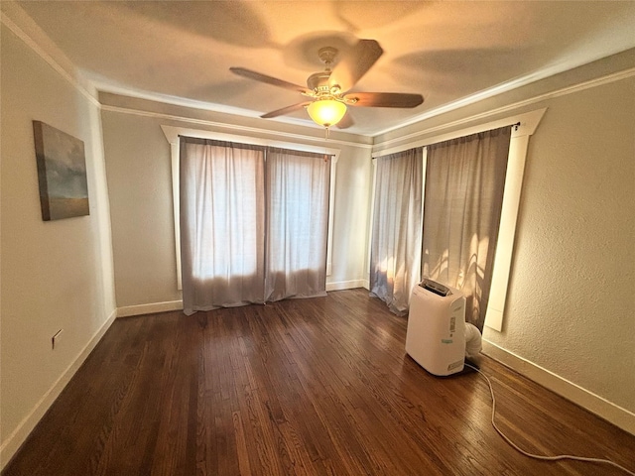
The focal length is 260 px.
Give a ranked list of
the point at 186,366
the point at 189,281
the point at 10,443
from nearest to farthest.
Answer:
the point at 10,443 < the point at 186,366 < the point at 189,281

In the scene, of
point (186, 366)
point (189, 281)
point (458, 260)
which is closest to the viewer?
point (186, 366)

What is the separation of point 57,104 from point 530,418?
4005 millimetres

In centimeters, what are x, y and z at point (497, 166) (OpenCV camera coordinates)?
(161, -64, 228)

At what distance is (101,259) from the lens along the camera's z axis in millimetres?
2559

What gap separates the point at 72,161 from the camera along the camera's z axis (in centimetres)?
198

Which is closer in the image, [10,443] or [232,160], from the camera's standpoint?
[10,443]

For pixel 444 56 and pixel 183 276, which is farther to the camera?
pixel 183 276

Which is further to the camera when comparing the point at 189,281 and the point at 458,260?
the point at 189,281

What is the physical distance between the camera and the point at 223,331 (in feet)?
9.06

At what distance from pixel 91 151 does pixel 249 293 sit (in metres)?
2.22

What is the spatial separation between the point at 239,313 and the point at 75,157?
7.19 ft

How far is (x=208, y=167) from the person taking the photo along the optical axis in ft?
9.91

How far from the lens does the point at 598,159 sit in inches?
68.9

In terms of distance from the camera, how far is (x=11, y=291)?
1.39 meters

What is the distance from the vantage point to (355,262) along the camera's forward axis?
13.9ft

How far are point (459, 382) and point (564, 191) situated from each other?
1687 mm

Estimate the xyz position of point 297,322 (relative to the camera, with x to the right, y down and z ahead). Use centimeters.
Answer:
(-24, 100, 303)

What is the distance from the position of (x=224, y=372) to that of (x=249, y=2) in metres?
2.50

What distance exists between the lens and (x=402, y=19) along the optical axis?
142 centimetres

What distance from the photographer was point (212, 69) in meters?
2.06

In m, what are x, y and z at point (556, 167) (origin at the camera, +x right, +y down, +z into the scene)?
(1.83, -0.54, 1.96)

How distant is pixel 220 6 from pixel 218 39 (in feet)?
1.03
